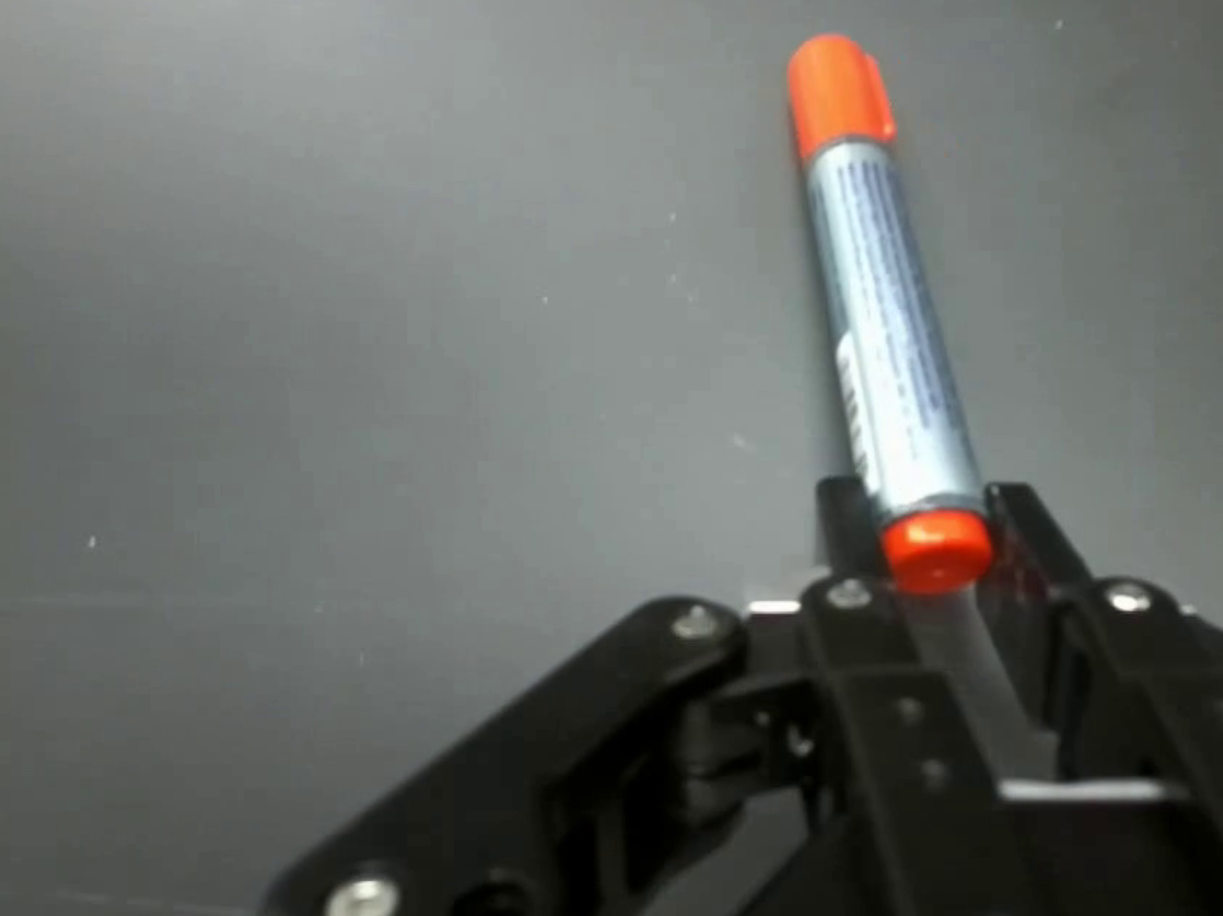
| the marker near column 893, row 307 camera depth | 7 inches |
